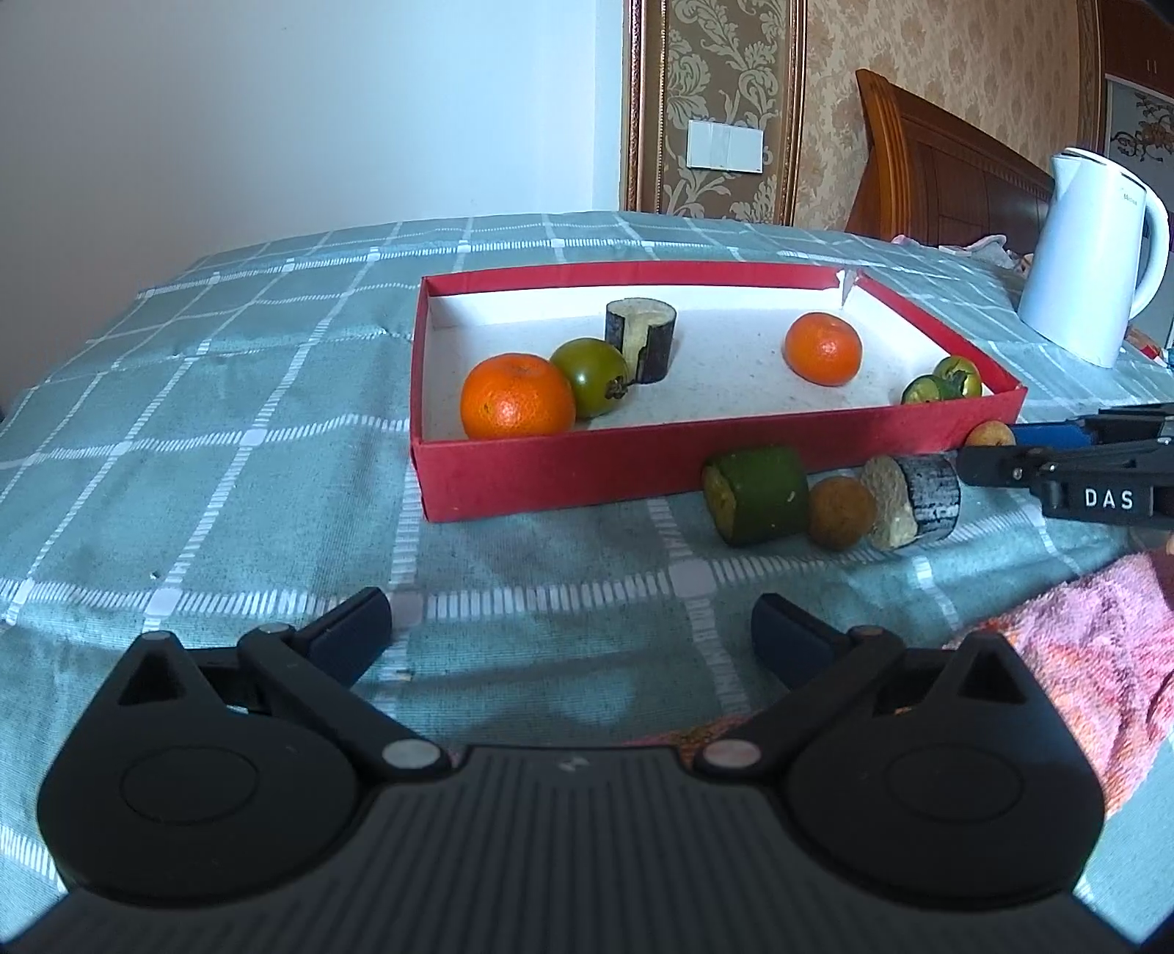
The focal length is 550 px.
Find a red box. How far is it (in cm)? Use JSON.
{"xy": [727, 389], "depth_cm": 26.9}
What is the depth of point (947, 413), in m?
0.205
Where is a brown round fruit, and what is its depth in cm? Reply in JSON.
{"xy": [841, 508], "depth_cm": 16.9}
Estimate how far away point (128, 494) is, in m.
0.191
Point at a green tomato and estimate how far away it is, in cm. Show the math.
Pixel: (593, 365)
Edges: (577, 338), (611, 410)
Size in pixels = √((611 − 577)² + (410 − 338)²) = 80 px
Actual size ≈ 3.3 cm
Distance = focal length × actual size ÷ size in pixels = 550 × 3.3 ÷ 80 = 22.7 cm
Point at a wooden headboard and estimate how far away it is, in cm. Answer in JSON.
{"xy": [935, 183], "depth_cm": 100.5}
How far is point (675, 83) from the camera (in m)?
0.743
